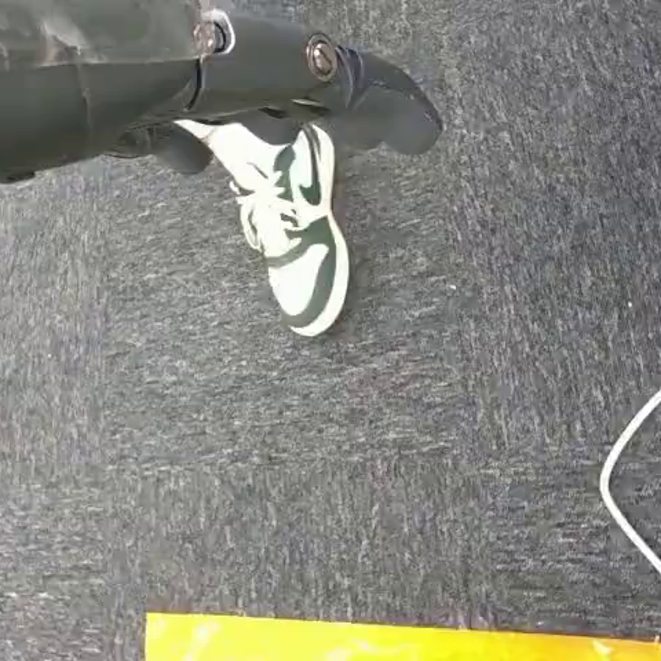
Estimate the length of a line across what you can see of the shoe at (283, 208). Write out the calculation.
Actual size ≈ 10.8 cm
Edges: (244, 230), (333, 182)
Size in the image = √((333 − 244)² + (230 − 182)²) = 101 px
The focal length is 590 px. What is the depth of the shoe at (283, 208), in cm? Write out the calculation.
Distance = focal length × actual size / size in the image = 590 × 10.8 / 101 = 63.1 cm
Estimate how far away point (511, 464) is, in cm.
51.3
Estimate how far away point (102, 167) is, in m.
0.84
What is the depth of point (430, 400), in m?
0.56
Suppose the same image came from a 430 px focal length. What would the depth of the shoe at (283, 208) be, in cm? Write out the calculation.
Distance = focal length × actual size / size in the image = 430 × 10.8 / 101 = 46.0 cm
